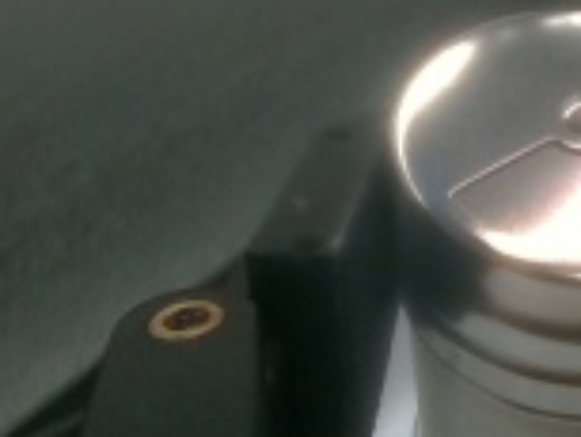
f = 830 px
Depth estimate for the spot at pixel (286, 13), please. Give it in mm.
247
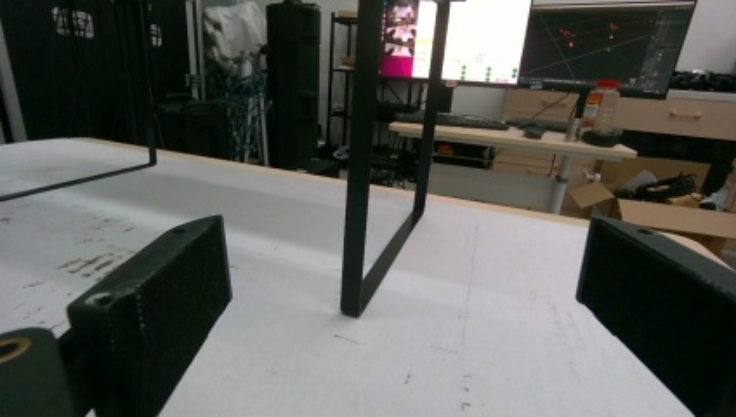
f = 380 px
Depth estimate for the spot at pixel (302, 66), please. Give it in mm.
2395
